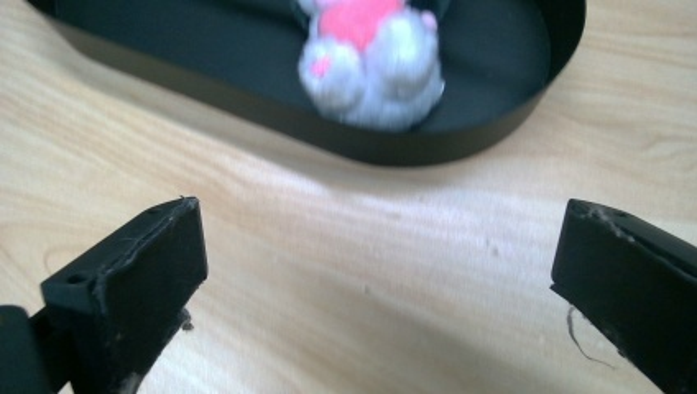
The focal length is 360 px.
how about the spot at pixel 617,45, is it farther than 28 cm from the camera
no
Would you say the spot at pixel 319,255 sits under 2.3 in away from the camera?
no
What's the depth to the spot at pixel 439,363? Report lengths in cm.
It's 12.9 cm away.
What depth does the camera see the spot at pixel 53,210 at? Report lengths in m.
I'd say 0.161 m.
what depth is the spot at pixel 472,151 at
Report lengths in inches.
It's 6.1 in away.
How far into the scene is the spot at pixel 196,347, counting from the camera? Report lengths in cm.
Roughly 13.5 cm from the viewpoint.
